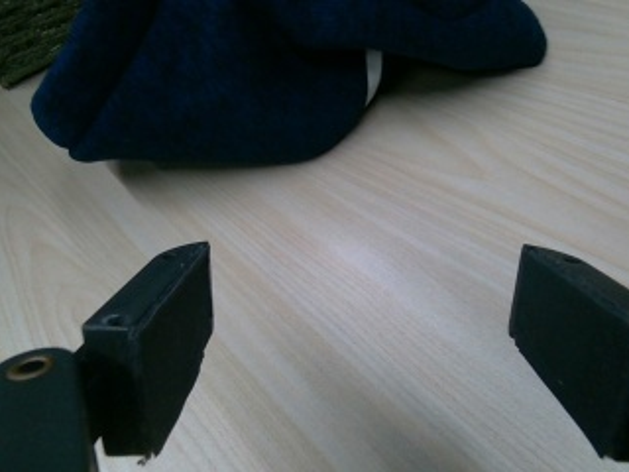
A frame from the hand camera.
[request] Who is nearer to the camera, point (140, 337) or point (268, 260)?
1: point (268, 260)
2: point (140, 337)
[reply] 2: point (140, 337)
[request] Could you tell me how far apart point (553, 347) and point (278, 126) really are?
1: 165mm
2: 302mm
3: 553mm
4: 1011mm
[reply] 1: 165mm
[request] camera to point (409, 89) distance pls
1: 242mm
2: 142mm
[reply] 1: 242mm
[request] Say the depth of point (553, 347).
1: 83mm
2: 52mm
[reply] 1: 83mm
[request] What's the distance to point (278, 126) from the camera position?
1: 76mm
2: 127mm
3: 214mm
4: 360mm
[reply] 3: 214mm
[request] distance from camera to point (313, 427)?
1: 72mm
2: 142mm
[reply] 2: 142mm
